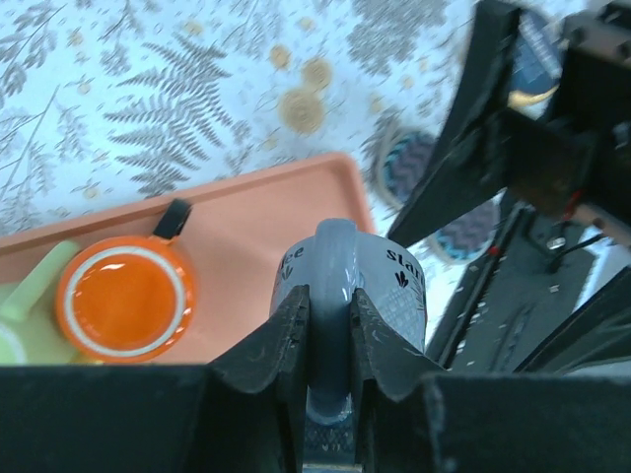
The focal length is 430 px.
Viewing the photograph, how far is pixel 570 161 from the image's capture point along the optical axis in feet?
0.60

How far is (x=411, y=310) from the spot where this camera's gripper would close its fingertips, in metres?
0.04

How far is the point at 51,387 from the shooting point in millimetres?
34

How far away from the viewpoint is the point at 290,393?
76 mm

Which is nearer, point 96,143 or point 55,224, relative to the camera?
point 55,224

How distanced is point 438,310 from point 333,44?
0.29 m

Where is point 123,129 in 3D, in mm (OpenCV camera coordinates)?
(-164, -92, 371)

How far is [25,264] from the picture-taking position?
13.14 inches

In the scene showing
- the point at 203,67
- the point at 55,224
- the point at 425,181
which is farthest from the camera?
the point at 203,67

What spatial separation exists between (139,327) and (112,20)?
27.1cm

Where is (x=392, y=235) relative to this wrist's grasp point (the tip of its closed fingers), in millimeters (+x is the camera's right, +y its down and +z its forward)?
(35, -21, 64)

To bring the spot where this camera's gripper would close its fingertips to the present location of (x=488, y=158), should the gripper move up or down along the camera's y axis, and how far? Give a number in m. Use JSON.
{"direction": "up", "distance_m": 0.060}

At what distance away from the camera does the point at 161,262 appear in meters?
0.28

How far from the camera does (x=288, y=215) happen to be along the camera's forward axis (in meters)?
0.39

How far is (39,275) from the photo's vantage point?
27.1 centimetres

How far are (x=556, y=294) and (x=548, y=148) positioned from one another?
1.148 ft

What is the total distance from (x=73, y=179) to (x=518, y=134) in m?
0.34

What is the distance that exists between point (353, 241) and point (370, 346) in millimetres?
51

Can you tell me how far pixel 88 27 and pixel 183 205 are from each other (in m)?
0.19

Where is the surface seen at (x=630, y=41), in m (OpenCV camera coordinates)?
(0.114, -0.070, 0.147)

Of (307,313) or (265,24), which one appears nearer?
(307,313)

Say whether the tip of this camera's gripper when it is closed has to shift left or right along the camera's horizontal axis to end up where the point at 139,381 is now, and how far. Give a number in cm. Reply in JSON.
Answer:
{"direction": "left", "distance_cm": 1.9}

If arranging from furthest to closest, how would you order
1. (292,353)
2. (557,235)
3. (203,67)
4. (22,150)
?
(557,235)
(203,67)
(22,150)
(292,353)

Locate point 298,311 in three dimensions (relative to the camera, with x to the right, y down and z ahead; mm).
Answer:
(-4, 20, 115)

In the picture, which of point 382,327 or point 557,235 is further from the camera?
point 557,235

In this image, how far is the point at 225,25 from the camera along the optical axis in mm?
397

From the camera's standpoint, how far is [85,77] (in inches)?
14.38
